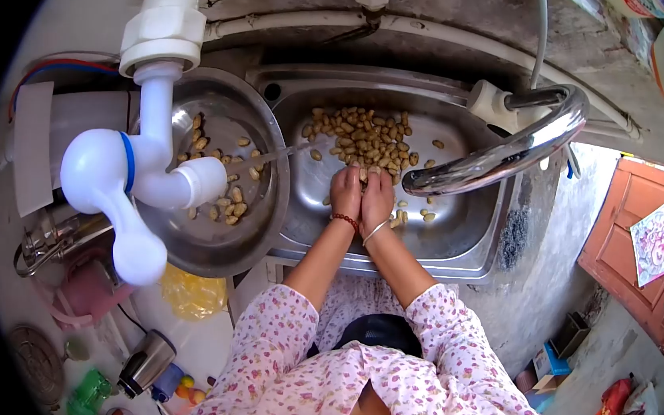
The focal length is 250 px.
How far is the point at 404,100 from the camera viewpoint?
1.702 feet

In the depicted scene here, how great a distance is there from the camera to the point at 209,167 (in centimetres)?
13.4

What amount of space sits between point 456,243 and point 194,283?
561 mm

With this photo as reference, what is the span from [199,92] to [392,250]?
47.9 cm

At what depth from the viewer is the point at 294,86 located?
38.8cm

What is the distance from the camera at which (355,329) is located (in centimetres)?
48.4

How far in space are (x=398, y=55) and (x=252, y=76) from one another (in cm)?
26.8

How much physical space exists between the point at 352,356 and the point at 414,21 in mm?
392

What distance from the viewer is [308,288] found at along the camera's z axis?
1.201 ft

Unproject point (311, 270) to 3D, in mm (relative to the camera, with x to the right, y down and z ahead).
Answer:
(-34, 99, 381)

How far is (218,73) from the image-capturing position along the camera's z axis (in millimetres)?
299

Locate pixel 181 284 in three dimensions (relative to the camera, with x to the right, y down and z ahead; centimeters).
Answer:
(-30.5, 15.2, 41.1)

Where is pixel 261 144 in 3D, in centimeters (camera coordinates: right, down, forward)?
(-12.0, -10.6, 39.9)

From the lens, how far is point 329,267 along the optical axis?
1.302 feet

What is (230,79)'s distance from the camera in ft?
0.974

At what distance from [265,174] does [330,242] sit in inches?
6.44

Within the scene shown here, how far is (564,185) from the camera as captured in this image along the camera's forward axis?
0.975 metres

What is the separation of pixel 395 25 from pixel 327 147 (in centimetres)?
37.7
